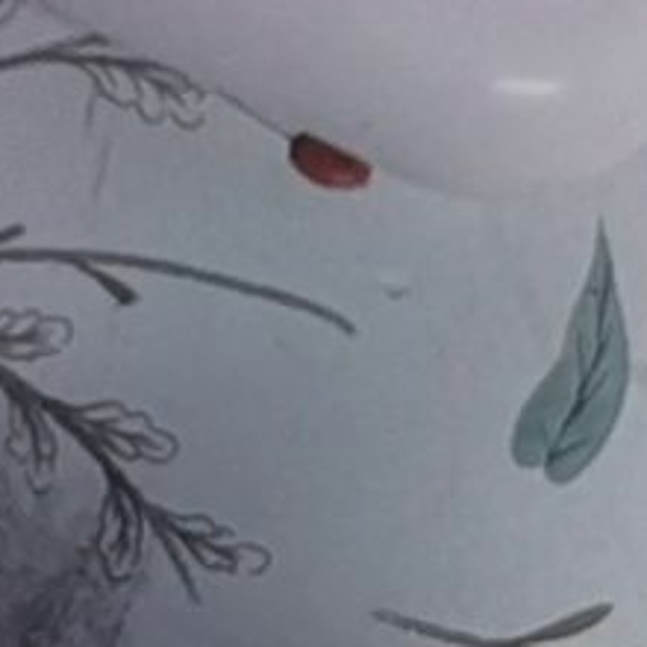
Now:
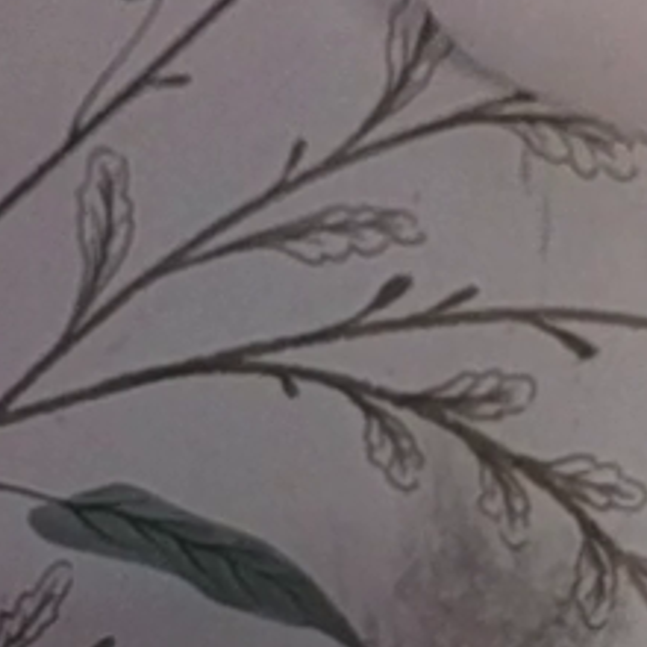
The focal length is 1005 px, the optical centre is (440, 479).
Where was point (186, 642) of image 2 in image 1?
out of view
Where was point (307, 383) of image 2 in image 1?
out of view
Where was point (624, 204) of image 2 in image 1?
[185, 152]
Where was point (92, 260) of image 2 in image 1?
out of view
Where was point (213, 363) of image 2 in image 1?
out of view
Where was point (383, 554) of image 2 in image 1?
out of view
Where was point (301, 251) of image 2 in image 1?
out of view
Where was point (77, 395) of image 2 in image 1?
out of view
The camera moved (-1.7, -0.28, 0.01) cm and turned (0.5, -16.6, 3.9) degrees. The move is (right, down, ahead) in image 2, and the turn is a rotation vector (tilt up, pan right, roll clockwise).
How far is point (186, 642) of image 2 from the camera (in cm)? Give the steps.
Match in image 1: out of view, so can't triangulate
Estimated depth: about 9.3 cm
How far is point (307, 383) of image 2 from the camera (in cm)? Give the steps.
Match in image 1: out of view, so can't triangulate
Estimated depth: about 9.3 cm
